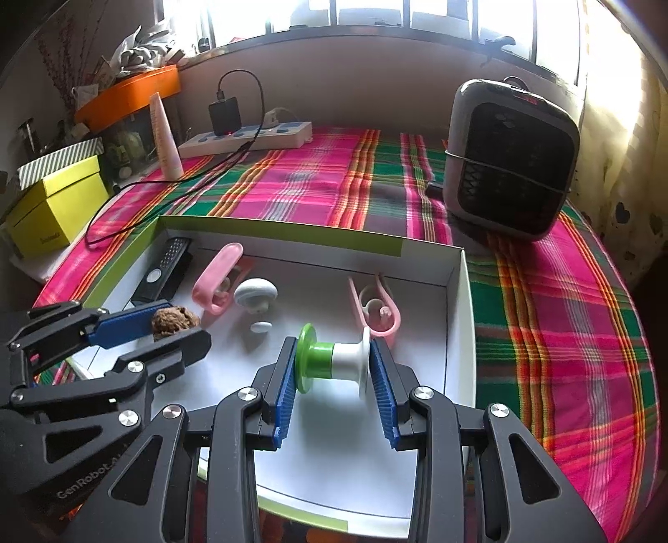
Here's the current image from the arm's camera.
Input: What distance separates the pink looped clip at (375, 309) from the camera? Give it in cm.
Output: 13.5 cm.
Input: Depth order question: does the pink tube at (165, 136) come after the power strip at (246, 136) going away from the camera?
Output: Nope.
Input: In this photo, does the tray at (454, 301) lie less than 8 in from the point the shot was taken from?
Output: Yep.
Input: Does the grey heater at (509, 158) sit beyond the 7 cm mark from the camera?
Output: Yep.
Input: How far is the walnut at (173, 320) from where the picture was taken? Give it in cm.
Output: 11.2 cm.
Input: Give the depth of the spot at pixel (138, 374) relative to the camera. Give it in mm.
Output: 73 mm.
